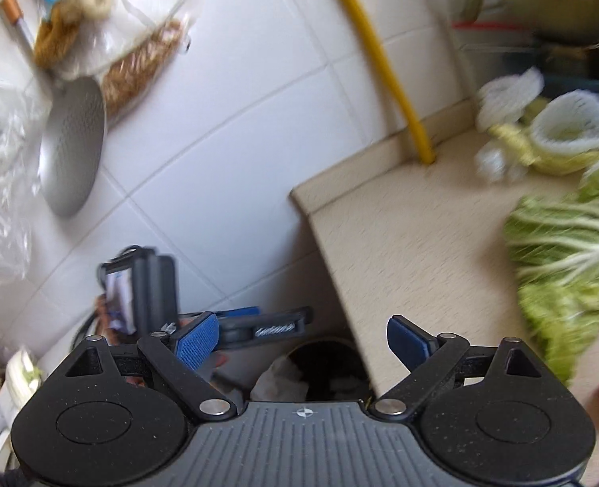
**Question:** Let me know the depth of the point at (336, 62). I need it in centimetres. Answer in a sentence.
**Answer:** In camera coordinates, the point at (336, 62) has a depth of 32.6cm.

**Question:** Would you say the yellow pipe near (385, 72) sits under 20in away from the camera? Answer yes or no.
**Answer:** Yes

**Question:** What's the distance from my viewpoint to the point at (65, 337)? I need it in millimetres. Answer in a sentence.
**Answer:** The estimated depth of the point at (65, 337) from the camera is 487mm.

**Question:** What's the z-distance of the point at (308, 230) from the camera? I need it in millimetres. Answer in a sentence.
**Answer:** From the lens, the point at (308, 230) is about 460mm away.

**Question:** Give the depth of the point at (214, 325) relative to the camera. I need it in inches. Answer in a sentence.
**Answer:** The z-distance from the camera to the point at (214, 325) is 4.7in.

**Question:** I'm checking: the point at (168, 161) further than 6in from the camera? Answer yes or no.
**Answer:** Yes

